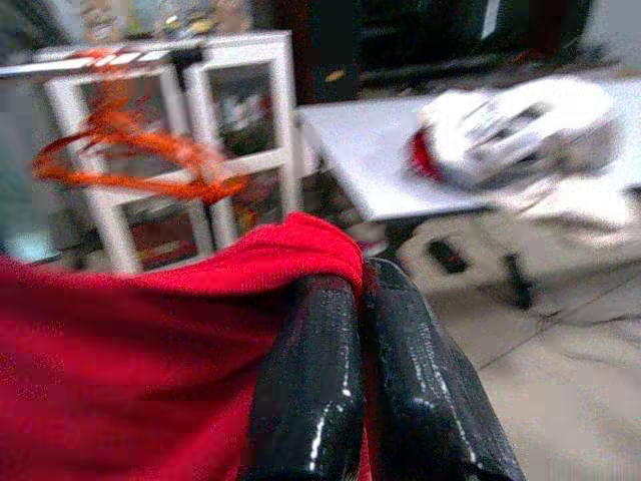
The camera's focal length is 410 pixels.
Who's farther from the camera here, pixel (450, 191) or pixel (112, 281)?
pixel (450, 191)
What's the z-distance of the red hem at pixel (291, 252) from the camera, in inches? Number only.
3.4
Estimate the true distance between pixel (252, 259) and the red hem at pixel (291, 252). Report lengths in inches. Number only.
0.3
